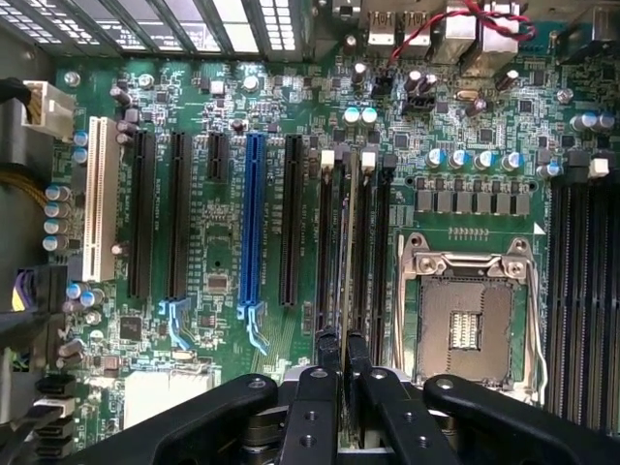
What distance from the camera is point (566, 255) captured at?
0.664ft

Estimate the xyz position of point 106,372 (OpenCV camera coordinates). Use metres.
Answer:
(-0.113, 0.075, 0.209)

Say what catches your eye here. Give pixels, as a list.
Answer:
- ram (349, 243)

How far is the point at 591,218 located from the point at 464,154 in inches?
3.03

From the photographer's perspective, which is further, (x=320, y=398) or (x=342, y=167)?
(x=342, y=167)

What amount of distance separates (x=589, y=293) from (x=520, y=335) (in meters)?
0.043

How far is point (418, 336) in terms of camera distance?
0.203m

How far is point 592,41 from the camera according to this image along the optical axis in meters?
0.182

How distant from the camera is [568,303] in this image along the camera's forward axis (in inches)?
7.96

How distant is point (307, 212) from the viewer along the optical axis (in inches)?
8.15

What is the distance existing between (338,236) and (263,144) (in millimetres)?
63

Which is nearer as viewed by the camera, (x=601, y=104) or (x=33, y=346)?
(x=33, y=346)

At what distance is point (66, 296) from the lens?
208 millimetres

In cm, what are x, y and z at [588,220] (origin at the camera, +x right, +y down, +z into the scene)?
(15.0, -0.9, 20.3)

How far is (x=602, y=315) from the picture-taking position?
0.200 meters

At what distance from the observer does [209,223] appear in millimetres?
209
